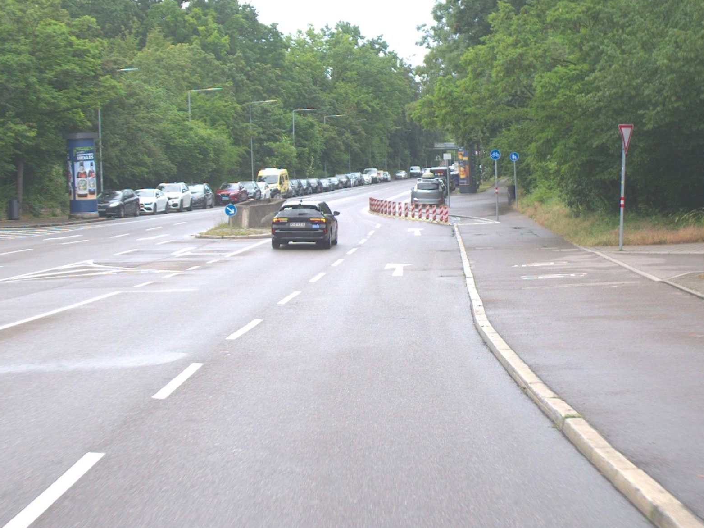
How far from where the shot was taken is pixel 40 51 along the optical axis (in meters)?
75.5

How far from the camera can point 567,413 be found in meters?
12.0

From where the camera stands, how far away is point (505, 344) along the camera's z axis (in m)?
18.1

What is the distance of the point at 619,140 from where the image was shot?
4491 cm

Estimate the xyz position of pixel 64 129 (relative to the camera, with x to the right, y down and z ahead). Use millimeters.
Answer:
(-14008, -6479, 74897)

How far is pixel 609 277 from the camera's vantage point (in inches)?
1140

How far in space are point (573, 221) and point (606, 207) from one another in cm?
308

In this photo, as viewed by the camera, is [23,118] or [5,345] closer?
[5,345]

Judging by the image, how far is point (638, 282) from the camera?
27693 millimetres

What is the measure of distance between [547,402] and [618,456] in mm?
3558

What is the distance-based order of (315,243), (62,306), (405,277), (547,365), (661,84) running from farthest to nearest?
1. (315,243)
2. (661,84)
3. (405,277)
4. (62,306)
5. (547,365)

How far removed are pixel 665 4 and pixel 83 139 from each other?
3698 cm

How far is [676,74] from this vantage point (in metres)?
42.7

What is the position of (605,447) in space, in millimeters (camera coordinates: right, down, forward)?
(1652, 1190, 10103)

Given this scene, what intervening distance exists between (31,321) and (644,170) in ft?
90.7

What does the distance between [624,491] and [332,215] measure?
36.2 m

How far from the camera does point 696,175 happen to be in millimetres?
46176

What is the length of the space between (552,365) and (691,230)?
28089 millimetres

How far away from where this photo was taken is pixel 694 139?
43821 millimetres

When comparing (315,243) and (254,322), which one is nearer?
(254,322)

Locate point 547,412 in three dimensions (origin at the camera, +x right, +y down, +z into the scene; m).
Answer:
(1.59, 1.20, 12.57)

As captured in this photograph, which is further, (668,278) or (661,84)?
(661,84)

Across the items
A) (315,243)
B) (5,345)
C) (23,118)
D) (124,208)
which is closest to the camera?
(5,345)
